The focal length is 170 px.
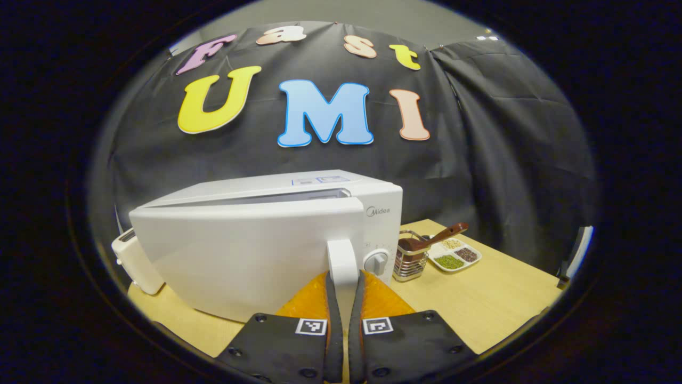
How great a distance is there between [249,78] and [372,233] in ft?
2.324

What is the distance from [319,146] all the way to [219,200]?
440 millimetres

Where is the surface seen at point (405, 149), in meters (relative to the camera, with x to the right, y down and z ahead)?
(0.277, -0.225, 0.675)

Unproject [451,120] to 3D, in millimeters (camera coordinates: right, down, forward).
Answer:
(645, -496, 754)

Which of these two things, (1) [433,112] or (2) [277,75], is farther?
(1) [433,112]

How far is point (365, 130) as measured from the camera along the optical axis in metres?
0.613

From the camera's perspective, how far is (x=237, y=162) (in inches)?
18.68

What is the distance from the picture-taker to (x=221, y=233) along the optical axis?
0.417 feet

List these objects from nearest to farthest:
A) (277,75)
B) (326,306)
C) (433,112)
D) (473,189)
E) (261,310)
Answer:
1. (326,306)
2. (261,310)
3. (277,75)
4. (433,112)
5. (473,189)

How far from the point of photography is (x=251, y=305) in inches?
6.11

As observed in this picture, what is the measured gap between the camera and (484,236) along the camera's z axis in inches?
29.36

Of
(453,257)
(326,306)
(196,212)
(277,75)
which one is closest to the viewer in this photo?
(326,306)

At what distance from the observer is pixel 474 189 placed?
0.805 meters

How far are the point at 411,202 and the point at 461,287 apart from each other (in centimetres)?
47.6

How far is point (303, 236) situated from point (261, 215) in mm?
42

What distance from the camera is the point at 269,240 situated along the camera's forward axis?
5.44 inches

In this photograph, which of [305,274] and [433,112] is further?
[433,112]

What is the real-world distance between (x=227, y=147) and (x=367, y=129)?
20.36 inches

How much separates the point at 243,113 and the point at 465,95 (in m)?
1.213

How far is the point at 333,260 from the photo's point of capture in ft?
0.423

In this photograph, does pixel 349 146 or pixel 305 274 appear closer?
pixel 305 274

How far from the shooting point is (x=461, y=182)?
777 millimetres

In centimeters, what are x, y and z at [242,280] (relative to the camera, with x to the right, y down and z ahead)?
(-10.9, 10.7, 14.2)
